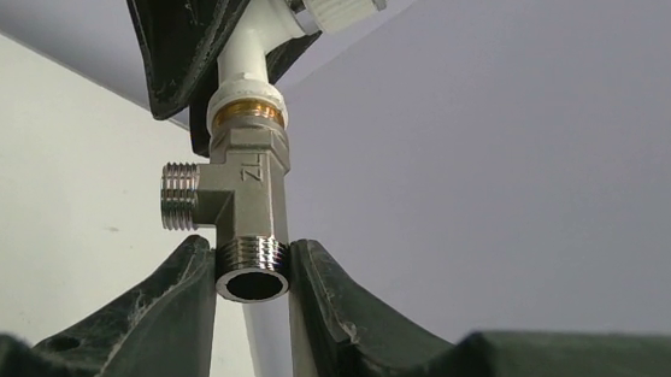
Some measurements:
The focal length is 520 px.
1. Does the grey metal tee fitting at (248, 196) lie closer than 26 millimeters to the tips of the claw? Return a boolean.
true
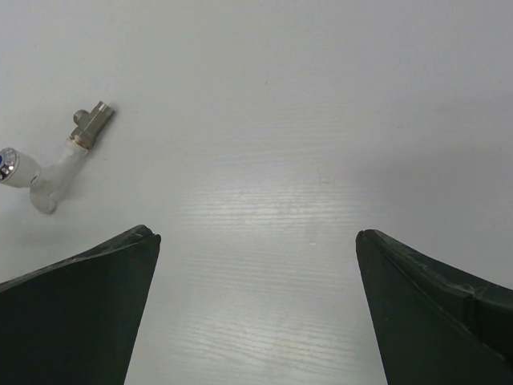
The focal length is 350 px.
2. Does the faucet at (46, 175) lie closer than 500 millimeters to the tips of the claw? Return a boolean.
true
